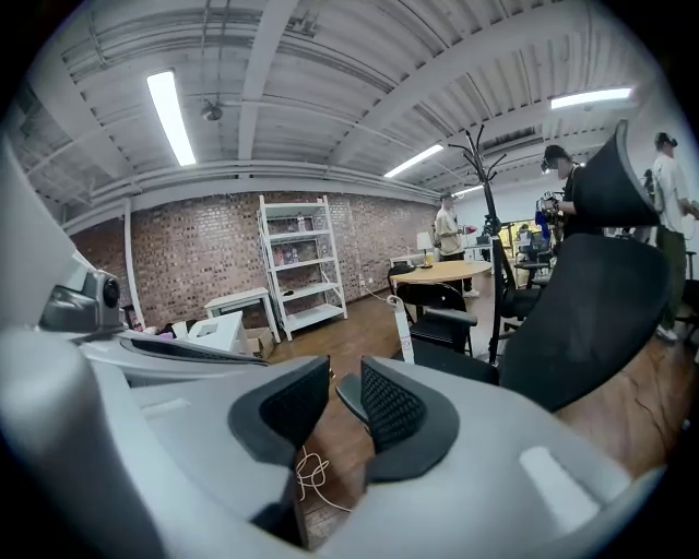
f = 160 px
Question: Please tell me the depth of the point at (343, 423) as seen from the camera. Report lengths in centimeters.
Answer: about 82.0 centimeters

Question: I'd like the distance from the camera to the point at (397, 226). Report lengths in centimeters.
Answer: about 401.1 centimeters

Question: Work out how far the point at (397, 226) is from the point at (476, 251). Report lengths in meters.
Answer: about 2.786 meters

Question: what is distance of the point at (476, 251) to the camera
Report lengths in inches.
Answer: about 168.2 inches

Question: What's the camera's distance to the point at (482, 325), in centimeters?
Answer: about 156.2 centimeters

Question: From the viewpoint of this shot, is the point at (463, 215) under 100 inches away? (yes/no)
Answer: no

